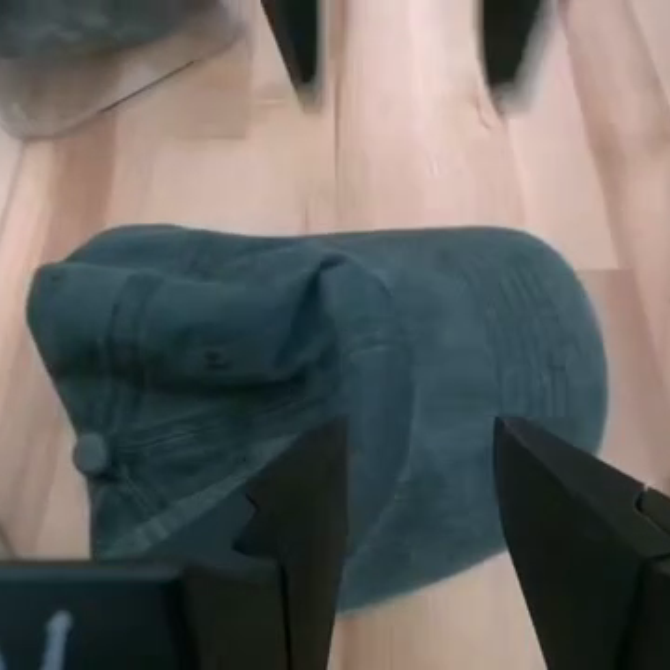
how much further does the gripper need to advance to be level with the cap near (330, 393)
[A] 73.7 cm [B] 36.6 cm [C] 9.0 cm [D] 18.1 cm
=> C
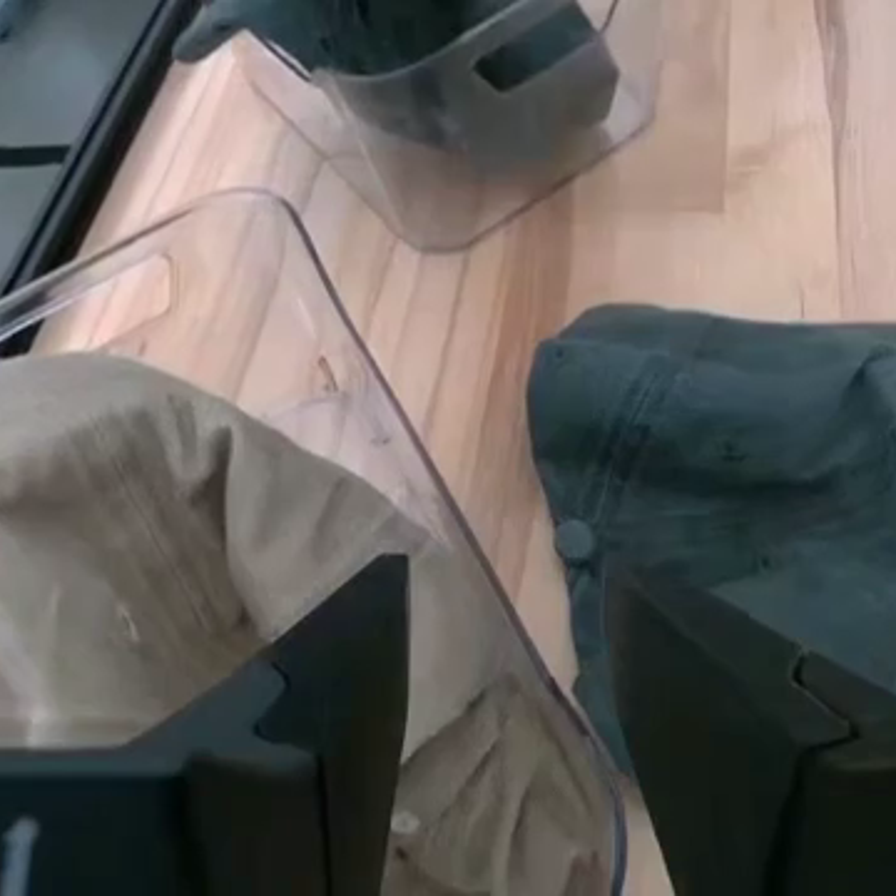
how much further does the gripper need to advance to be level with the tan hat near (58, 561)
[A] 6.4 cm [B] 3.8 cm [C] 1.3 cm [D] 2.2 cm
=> A
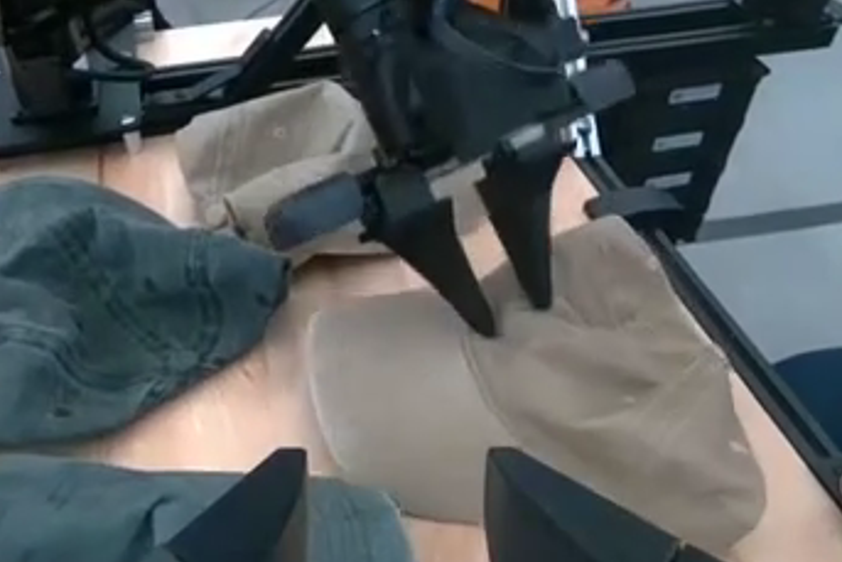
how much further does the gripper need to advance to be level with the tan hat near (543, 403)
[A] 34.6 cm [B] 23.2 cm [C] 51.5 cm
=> B
